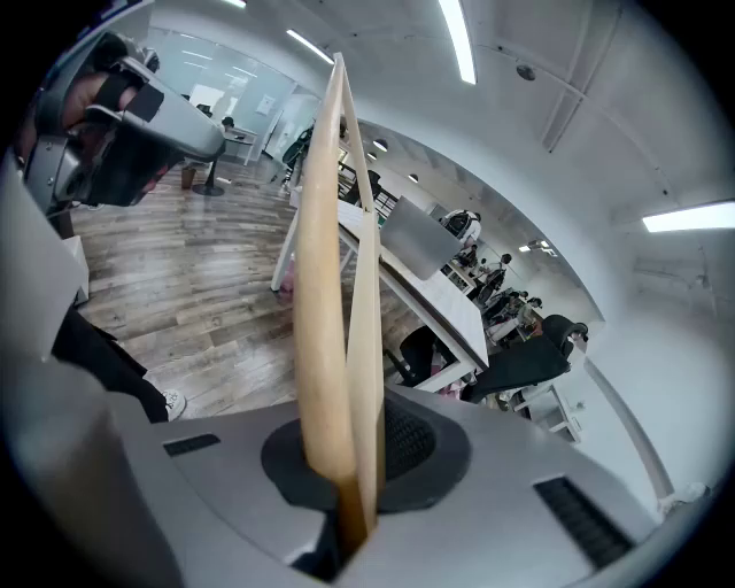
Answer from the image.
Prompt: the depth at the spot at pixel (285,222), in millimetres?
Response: From where the picture was taken, the spot at pixel (285,222) is about 2305 millimetres away.

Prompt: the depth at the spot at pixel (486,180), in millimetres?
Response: From where the picture was taken, the spot at pixel (486,180) is about 2448 millimetres away.

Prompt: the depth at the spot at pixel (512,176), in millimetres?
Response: From where the picture was taken, the spot at pixel (512,176) is about 2166 millimetres away.

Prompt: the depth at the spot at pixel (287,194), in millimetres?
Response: From where the picture was taken, the spot at pixel (287,194) is about 3102 millimetres away.

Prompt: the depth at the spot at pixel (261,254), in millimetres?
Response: From where the picture was taken, the spot at pixel (261,254) is about 1586 millimetres away.

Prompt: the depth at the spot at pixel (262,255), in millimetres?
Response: From where the picture was taken, the spot at pixel (262,255) is about 1589 millimetres away.

